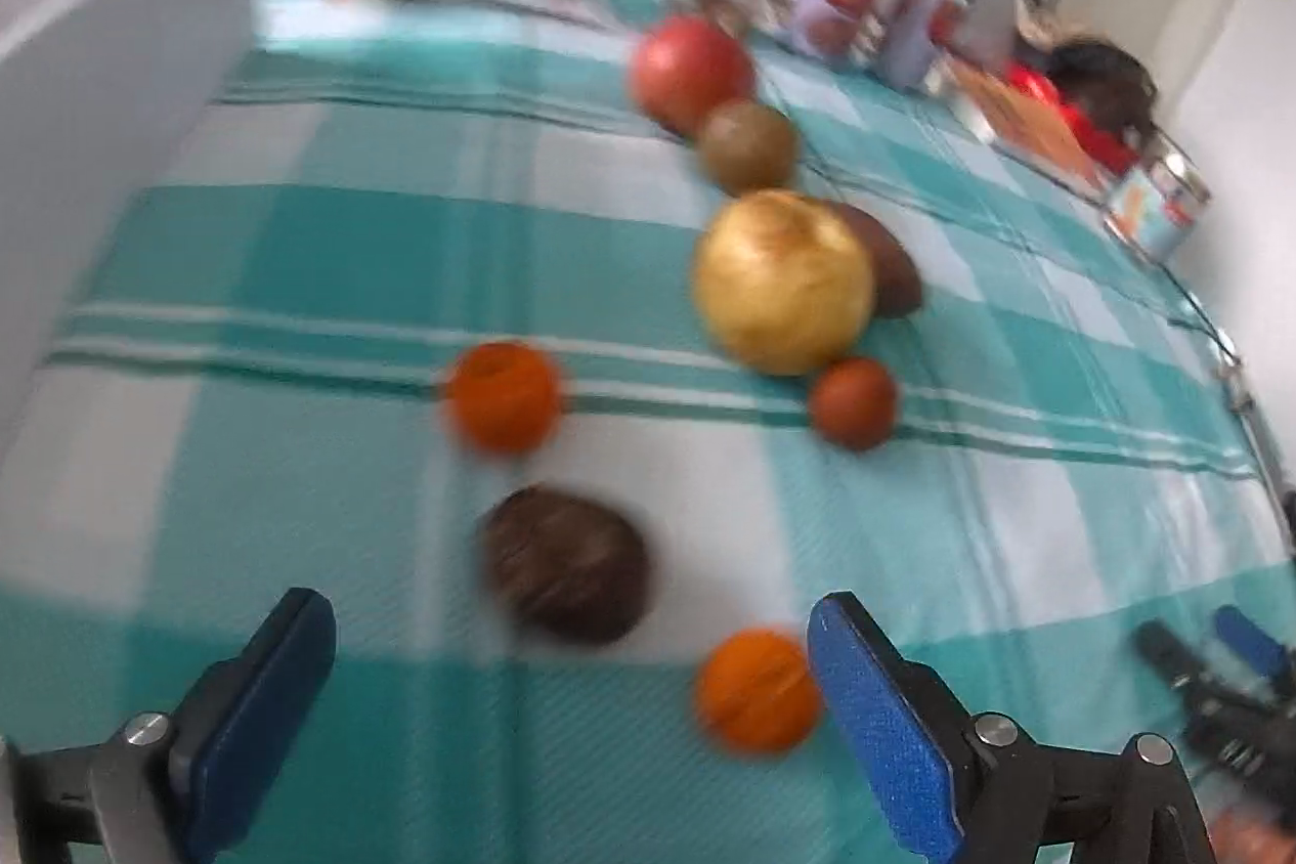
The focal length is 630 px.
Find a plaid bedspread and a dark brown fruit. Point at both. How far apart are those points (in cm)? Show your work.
Plaid bedspread: pixel (501, 855), depth ≈ 11.9 cm
Dark brown fruit: pixel (568, 564), depth ≈ 14.1 cm
Offset in the image plane ≈ 6.9 cm
Depth offset = 14.1 - 11.9 = 2.2 cm
Total distance = sqrt(offset in the image plane^2 + depth offset^2) = sqrt(6.9^2 + 2.2^2) = 7.2 cm
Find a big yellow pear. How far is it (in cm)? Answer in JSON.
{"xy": [779, 272], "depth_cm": 18.5}
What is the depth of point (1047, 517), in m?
0.209
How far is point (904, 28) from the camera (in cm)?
43.5
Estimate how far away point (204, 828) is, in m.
0.055
